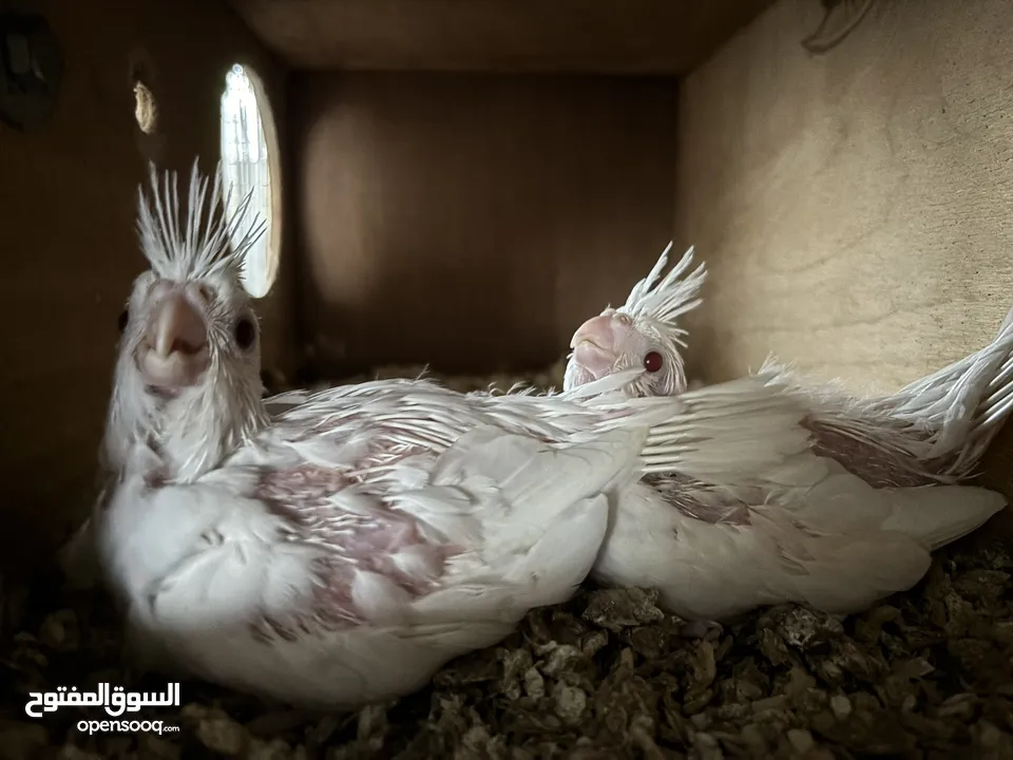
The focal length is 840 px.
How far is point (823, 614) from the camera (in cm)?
17.4
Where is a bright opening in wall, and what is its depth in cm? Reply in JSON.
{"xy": [251, 171], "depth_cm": 31.6}
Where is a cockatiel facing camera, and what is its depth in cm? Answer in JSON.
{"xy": [333, 492], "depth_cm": 16.2}
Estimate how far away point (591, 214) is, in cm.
34.7
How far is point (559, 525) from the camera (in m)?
0.159
